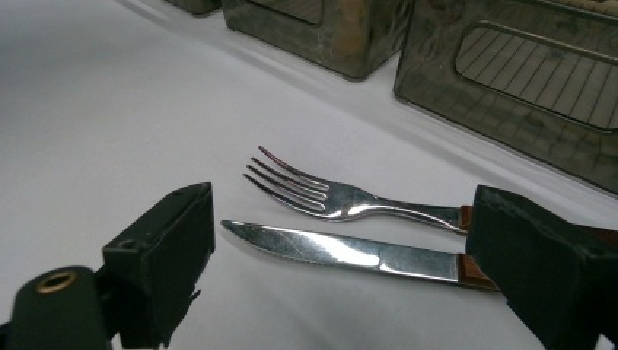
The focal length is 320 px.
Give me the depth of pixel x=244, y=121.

20.4 centimeters

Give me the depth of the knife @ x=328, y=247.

14.5 centimeters

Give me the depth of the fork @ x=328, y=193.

16.5 centimeters

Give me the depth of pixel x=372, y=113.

20.7 centimeters

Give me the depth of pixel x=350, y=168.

17.7 centimeters

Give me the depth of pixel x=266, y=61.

25.0 centimeters

